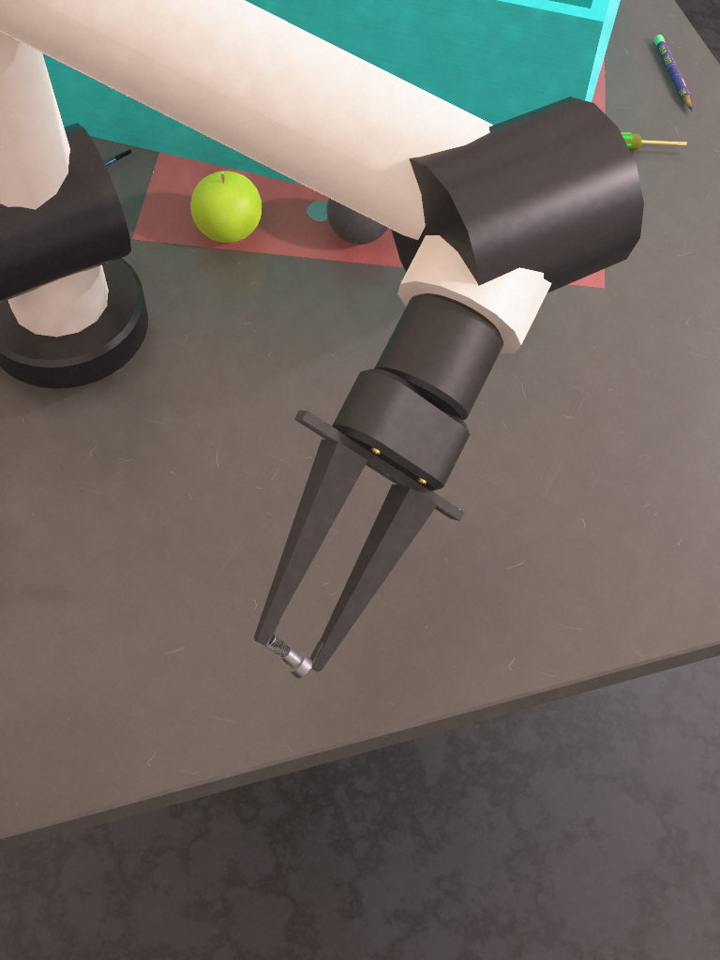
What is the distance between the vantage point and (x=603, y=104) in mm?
1067

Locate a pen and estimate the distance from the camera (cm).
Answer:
(673, 70), 108.3 cm

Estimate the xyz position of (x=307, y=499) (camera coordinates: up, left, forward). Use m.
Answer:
(-0.010, 0.028, 0.581)

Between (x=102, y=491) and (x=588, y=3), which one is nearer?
(x=102, y=491)

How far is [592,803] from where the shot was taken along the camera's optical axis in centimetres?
138.6

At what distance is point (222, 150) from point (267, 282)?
149mm

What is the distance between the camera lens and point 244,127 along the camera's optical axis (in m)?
0.609

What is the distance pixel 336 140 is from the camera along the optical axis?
0.596m

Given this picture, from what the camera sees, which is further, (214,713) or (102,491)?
(102,491)

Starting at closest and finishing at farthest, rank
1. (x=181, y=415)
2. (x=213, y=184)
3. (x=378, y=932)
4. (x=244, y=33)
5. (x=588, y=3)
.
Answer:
(x=244, y=33) < (x=181, y=415) < (x=213, y=184) < (x=588, y=3) < (x=378, y=932)

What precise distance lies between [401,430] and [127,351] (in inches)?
14.44

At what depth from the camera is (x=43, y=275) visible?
78.3 cm

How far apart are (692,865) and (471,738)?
1.009 ft

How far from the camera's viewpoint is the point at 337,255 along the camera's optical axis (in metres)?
0.955

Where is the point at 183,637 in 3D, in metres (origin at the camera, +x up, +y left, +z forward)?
(-0.109, 0.122, 0.762)

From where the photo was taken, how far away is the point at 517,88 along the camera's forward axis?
0.849 m

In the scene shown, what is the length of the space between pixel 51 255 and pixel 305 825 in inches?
33.35

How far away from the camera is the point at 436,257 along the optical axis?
1.943ft
